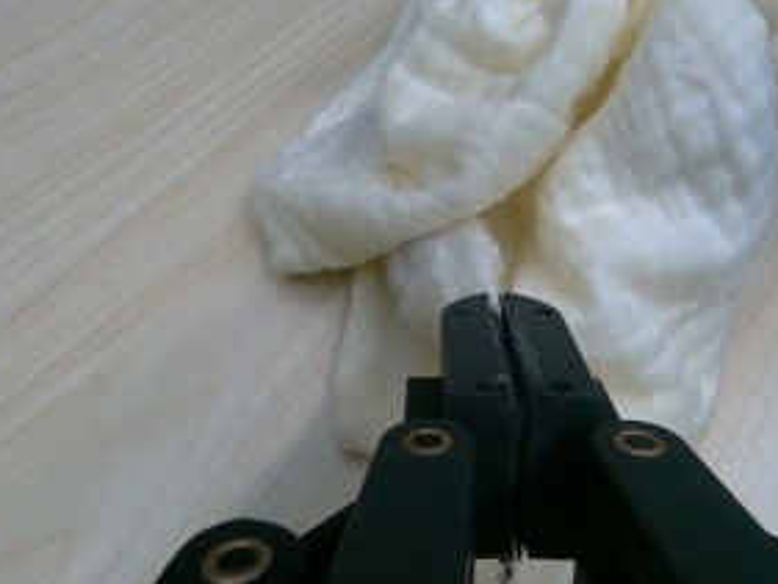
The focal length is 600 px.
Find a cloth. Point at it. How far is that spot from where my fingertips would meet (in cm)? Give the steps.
Where the fingertips would meet: at (494, 347), depth ≈ 11.4 cm
Cloth: at (602, 153), depth ≈ 10.8 cm
Forward = object depth - fingertip depth = 10.8 - 11.4 = -0.6 cm
Right of the fingertips ≈ 1.9 cm
Down from the fingertips ≈ -3.5 cm
Distance = √(forward² + right² + down²) = √((-0.6)² + 1.9² + (-3.5)²) = 4.0 cm
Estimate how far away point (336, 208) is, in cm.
13.1
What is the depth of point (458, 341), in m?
0.091
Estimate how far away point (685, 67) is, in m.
0.100
